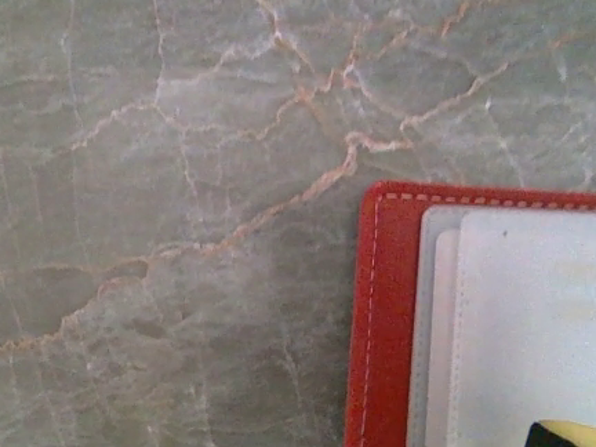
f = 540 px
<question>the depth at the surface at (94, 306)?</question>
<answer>About 12.3 cm</answer>
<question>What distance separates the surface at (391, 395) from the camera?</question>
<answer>About 12.0 cm</answer>
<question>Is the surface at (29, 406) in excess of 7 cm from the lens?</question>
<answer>Yes</answer>
